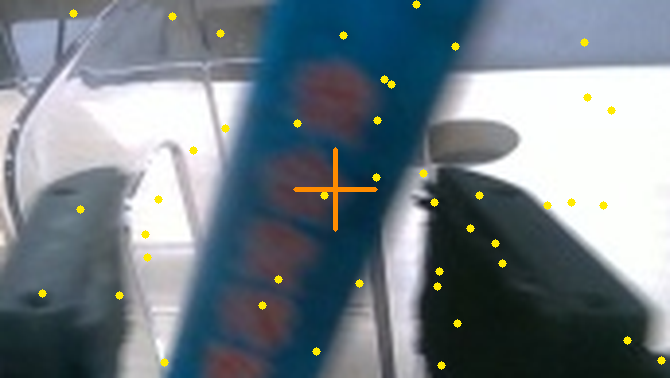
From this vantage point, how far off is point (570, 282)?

Depth: 3.1 in.

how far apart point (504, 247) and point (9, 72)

Looks like 10.5 in.

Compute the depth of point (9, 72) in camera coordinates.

Roughly 12.2 in.

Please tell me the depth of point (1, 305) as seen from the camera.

2.8 in.

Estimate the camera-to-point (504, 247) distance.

Estimated at 3.4 in.

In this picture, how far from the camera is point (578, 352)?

The camera is 3.0 in from point (578, 352).

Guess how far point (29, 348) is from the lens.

Depth: 2.8 in.

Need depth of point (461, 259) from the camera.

I'd estimate 3.6 in.

